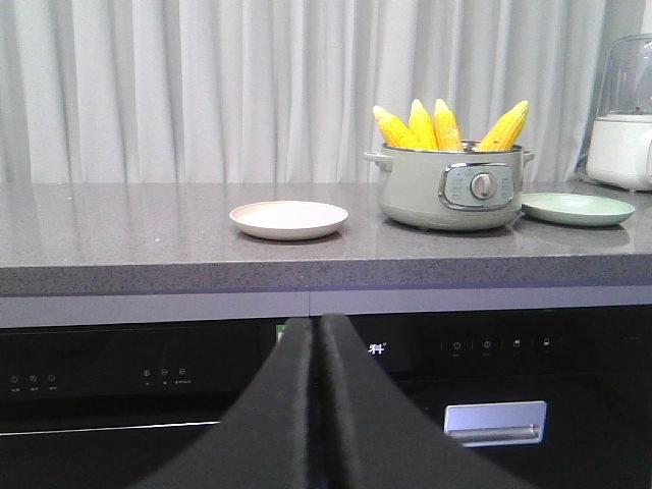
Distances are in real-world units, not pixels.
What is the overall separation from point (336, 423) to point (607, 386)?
849mm

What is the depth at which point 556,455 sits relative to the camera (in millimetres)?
807

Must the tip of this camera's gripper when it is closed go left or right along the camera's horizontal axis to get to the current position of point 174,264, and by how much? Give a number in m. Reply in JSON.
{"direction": "left", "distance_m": 0.189}

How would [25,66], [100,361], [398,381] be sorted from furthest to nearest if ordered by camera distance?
1. [25,66]
2. [398,381]
3. [100,361]

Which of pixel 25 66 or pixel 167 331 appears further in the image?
pixel 25 66

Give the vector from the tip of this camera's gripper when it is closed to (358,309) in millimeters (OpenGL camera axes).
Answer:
(58, -94, -600)

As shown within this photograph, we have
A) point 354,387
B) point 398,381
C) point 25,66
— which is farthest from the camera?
point 25,66

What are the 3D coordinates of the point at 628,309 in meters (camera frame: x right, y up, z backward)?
(0.461, -0.129, -0.758)

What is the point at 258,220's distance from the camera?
0.85 m

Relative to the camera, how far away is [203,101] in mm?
1222

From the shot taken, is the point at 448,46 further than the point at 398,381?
Yes

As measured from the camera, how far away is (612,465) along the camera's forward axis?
825 mm

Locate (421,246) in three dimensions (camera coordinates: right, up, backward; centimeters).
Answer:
(15.5, -3.5, -75.4)

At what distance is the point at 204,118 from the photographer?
48.55 inches

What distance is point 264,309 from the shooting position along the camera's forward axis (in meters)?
0.70

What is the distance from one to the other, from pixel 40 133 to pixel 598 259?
1202mm

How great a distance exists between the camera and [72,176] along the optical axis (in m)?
1.26

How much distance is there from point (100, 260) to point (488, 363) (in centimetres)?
57.1

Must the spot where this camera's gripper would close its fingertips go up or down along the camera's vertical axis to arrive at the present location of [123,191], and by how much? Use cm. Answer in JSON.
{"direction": "up", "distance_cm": 10.2}

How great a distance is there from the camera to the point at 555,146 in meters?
1.38

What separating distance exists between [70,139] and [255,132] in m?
0.45

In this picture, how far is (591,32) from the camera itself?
4.290 feet

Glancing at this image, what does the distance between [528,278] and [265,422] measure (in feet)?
2.36

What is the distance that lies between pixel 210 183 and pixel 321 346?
1188 mm

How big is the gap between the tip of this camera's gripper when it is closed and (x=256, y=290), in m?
0.58

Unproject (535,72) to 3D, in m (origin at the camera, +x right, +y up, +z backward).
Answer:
(0.555, 0.383, -1.300)

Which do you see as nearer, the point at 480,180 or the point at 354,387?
the point at 354,387
